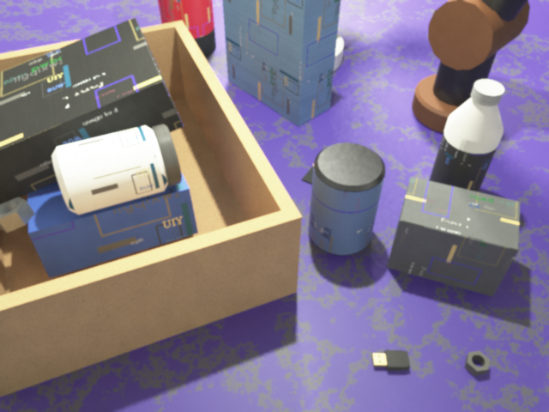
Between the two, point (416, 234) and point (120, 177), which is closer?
point (120, 177)

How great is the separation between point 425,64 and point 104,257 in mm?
613

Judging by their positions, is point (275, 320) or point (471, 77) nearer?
point (275, 320)

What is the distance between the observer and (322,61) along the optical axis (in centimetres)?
69.1

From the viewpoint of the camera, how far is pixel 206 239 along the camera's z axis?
438mm

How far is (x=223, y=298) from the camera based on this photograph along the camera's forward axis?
49.8 cm

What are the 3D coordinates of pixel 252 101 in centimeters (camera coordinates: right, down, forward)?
(-3.4, -16.1, 78.3)

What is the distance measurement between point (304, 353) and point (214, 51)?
0.580 metres

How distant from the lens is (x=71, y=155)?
1.562 feet

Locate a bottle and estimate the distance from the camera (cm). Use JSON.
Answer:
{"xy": [470, 139], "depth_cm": 54.5}

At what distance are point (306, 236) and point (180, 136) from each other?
25.0 centimetres

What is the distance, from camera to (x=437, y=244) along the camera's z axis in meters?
0.514

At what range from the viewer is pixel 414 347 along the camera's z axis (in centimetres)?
50.1

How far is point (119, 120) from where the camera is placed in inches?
20.76

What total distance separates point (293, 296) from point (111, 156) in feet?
0.767

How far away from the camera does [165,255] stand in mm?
427

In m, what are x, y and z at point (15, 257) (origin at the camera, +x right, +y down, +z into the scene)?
(-0.291, 0.057, 0.571)

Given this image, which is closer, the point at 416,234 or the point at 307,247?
the point at 416,234
